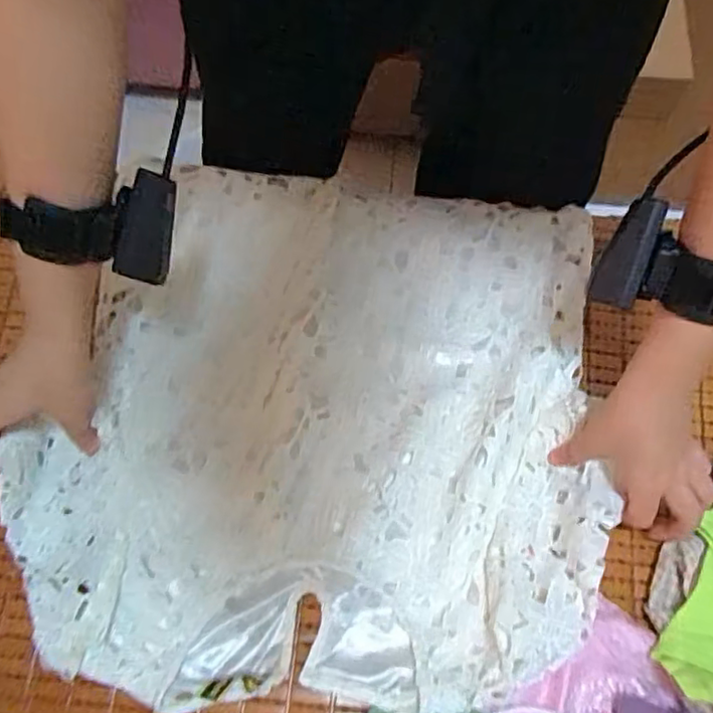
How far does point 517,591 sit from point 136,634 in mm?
277

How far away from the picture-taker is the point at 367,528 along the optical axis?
1.512 feet

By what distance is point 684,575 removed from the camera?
44.3cm

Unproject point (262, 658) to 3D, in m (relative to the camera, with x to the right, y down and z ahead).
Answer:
(-0.068, 0.222, 0.429)

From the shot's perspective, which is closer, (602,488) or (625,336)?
(602,488)

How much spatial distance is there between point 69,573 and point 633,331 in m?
0.501

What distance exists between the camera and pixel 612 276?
0.408m

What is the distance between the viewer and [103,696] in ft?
1.402

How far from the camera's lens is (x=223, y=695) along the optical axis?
0.416 m

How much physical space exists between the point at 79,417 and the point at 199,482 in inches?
3.94

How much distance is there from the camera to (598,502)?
0.441 metres

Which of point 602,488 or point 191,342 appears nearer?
point 602,488

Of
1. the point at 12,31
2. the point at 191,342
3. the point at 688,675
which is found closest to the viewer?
the point at 12,31

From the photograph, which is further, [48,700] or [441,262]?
[441,262]

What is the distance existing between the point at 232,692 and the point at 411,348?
30.3 centimetres

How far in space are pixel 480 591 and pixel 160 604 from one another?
239mm

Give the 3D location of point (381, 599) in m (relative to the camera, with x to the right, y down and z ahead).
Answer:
(0.020, 0.184, 0.445)

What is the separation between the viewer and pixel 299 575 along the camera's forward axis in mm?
452

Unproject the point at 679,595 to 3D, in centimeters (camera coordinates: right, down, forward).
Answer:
(24.3, 18.0, 43.6)

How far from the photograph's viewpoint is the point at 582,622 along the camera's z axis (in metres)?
0.417

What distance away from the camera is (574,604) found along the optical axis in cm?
42.3

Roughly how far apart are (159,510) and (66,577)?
80 millimetres

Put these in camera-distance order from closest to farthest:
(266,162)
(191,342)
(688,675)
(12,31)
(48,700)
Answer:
(12,31)
(688,675)
(48,700)
(191,342)
(266,162)
